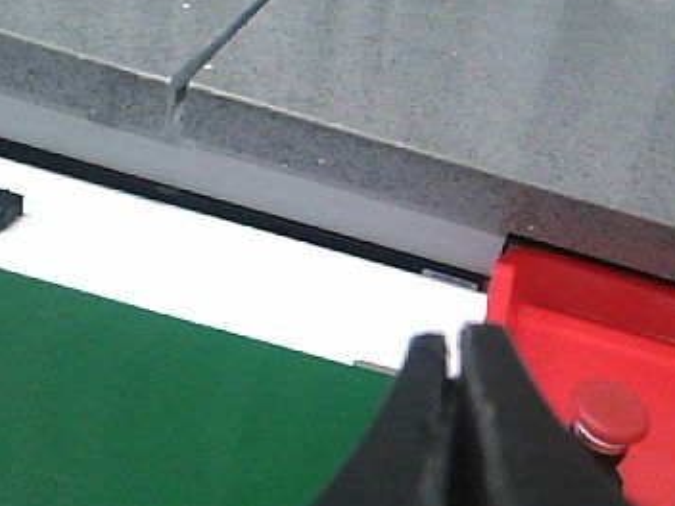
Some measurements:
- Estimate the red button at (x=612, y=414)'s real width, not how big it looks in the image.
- 3.5 cm.
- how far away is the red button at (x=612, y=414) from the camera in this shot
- 43.5 cm.
